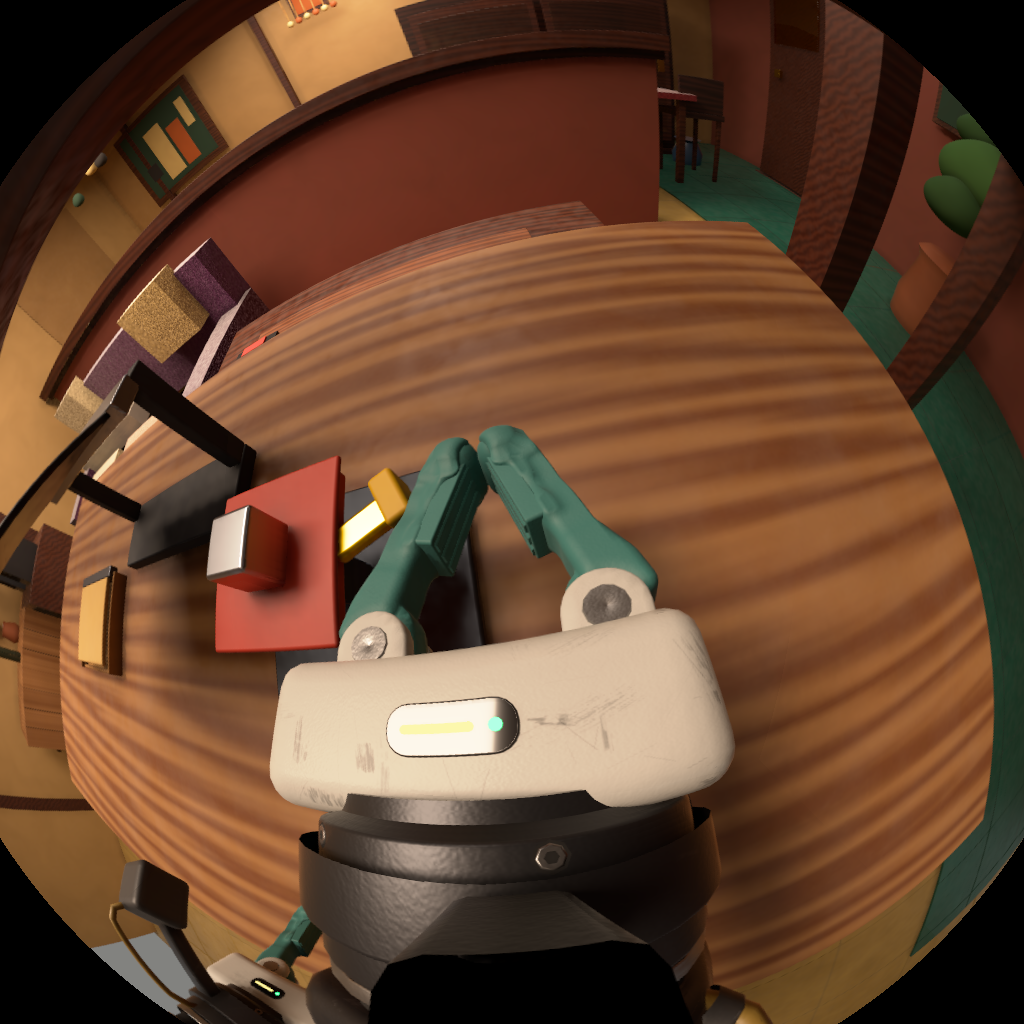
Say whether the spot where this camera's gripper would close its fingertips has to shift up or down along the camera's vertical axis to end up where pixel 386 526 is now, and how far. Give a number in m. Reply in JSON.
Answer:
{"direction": "down", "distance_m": 0.023}

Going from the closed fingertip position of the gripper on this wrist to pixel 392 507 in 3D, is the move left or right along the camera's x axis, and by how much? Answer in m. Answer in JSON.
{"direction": "left", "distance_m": 0.028}

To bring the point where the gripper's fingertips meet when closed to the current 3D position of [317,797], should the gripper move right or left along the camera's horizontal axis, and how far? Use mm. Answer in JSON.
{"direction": "left", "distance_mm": 19}

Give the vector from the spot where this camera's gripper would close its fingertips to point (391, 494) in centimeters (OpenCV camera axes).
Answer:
(-2.9, 1.3, -0.9)

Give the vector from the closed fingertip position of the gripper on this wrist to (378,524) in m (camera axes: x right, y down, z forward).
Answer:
(-0.034, 0.023, -0.006)

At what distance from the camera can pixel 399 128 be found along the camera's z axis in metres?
0.88

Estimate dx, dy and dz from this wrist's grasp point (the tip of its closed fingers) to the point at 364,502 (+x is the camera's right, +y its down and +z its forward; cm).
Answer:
(-7.2, 1.3, 7.1)

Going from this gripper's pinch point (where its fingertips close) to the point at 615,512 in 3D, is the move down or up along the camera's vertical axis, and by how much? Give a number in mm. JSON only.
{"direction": "down", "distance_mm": 19}

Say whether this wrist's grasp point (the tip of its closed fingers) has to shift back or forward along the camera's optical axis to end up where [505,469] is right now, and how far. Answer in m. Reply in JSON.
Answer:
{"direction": "back", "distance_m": 0.021}

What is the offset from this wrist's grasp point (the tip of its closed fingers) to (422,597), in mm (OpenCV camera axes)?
(-14, 41, -29)

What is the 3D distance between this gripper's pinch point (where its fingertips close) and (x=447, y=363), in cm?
14.0

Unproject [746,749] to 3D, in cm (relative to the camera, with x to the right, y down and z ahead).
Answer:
(10.6, 10.8, 11.7)

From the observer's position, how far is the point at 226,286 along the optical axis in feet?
3.49

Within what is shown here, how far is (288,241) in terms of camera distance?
1.24 m

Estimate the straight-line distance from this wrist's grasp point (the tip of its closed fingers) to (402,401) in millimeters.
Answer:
133

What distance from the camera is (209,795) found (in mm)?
147

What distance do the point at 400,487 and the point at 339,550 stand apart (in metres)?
0.03

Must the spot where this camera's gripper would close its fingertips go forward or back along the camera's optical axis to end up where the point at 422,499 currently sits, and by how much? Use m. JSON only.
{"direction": "back", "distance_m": 0.020}

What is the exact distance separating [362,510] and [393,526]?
16 millimetres

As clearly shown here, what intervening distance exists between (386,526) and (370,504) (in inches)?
0.41
